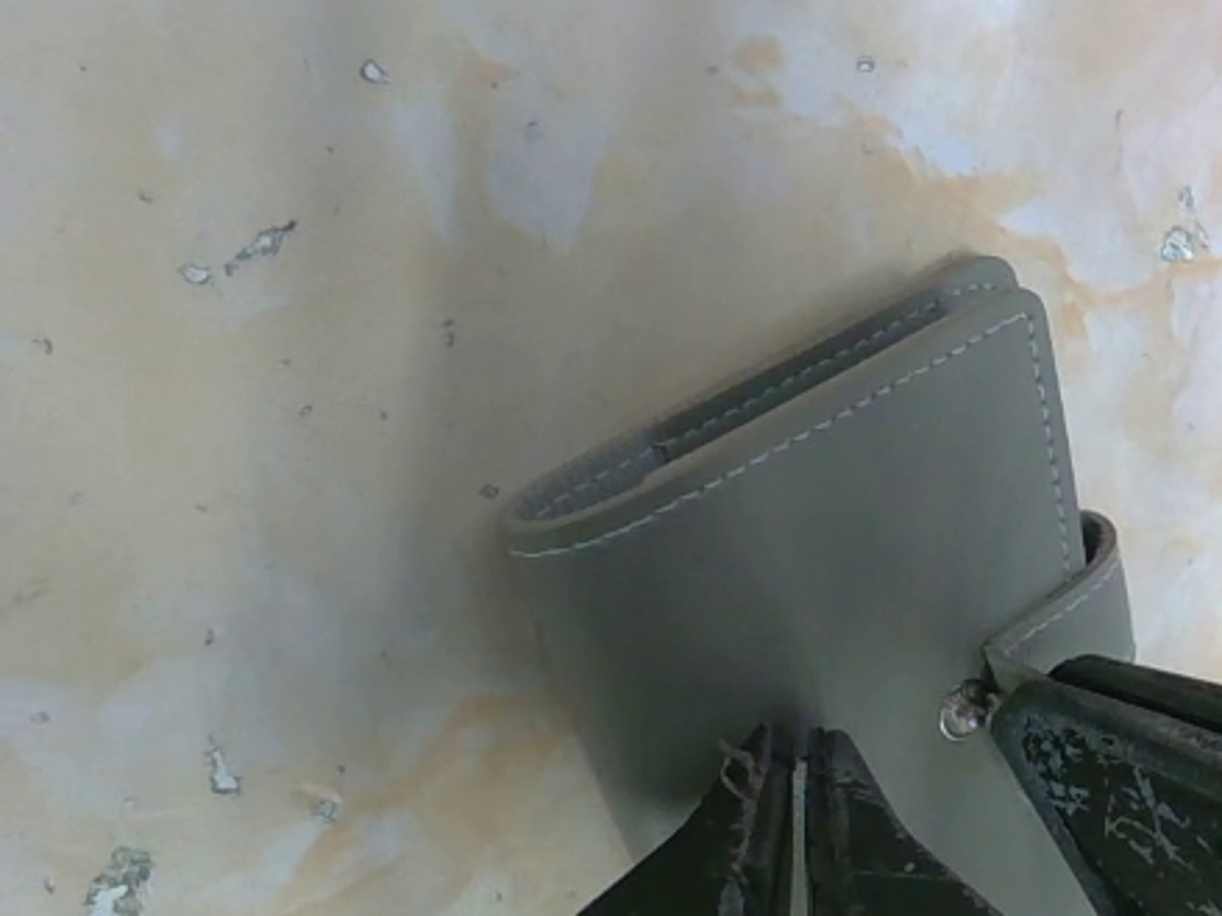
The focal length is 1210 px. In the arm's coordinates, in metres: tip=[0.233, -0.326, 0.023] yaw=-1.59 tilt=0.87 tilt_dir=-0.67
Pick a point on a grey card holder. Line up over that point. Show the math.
Grey card holder: at (825, 552)
Where the gripper would land: (727, 727)
Error right in the image ≈ 0.004 m
Error up in the image ≈ 0.025 m
Image right, in the arm's axes = (cos(yaw), sin(yaw)) = (cos(-1.59), sin(-1.59)) = (-0.019, -1.000)
Image up, in the arm's axes = (-sin(yaw), cos(yaw)) = (1.000, -0.019)
Move = error right × image right + error up × image up = 0.004 × (-0.019, -1.000) + 0.025 × (1.000, -0.019) = (0.025, -0.004) m
New position = tip + move = (0.233, -0.326) + (0.025, -0.004) = (0.258, -0.330) m
Length of the move = √(0.025² + (-0.004)²) = 0.025 m
Already lined up (within 0.02 m)? 0.025 ≥ 0.02, so no
